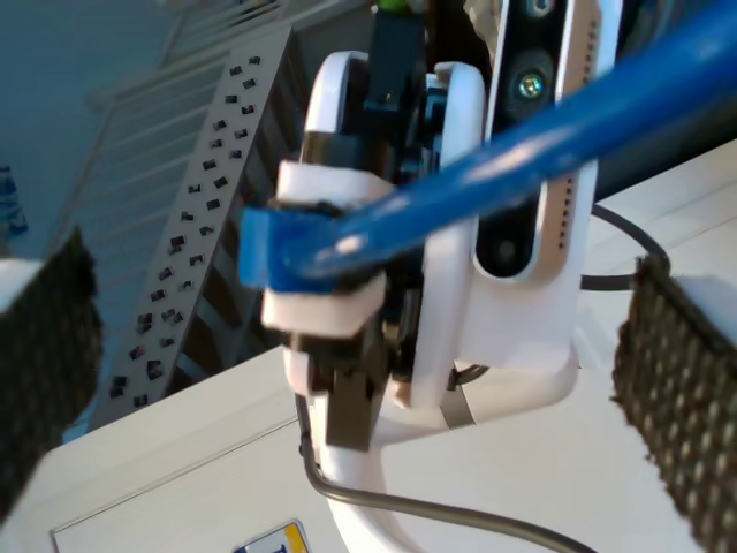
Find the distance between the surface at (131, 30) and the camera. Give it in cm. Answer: 318.6 centimetres
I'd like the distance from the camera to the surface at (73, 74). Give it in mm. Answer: 3193 millimetres
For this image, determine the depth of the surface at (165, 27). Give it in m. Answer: 3.190 metres
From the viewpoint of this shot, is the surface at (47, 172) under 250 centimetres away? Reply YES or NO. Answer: NO
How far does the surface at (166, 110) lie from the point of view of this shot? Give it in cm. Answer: 317.4 centimetres
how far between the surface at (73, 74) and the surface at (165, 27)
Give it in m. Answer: 0.468 metres
